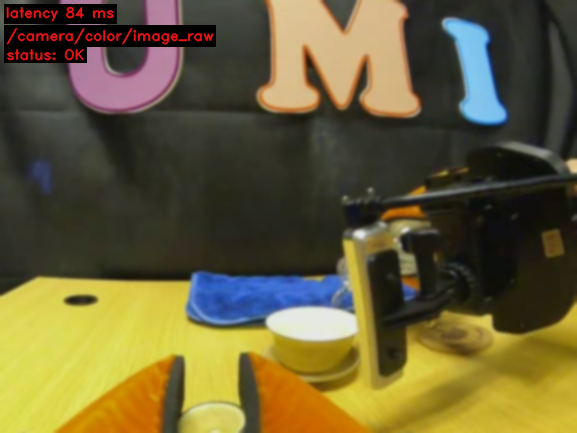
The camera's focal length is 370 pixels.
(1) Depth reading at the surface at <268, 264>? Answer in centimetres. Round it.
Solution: 65 cm
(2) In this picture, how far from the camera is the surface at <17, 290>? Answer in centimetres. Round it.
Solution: 45 cm
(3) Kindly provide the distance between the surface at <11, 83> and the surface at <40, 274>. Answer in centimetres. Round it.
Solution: 42 cm
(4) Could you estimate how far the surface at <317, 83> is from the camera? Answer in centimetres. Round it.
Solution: 60 cm
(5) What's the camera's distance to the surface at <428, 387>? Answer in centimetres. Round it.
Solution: 26 cm
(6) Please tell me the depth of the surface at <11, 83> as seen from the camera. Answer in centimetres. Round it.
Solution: 48 cm
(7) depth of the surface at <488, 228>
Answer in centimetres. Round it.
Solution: 16 cm
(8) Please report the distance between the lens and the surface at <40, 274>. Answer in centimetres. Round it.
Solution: 54 cm
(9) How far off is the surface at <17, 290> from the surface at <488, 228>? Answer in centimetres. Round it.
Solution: 62 cm
